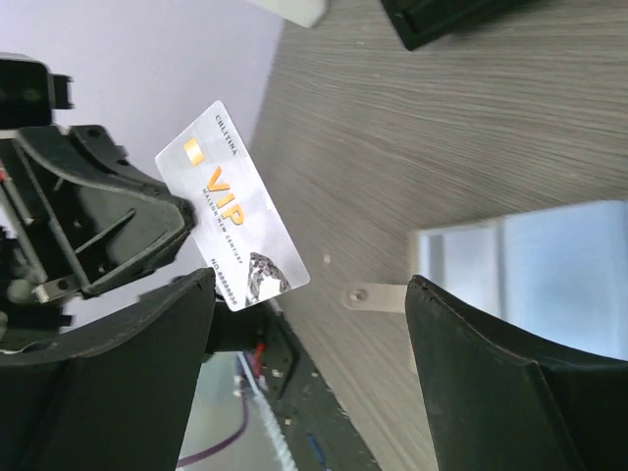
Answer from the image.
| the whitish credit card at (206, 166) L/R of the jaws | left |
| the whitish credit card at (206, 166) approach depth from fingertips | 5.1 centimeters |
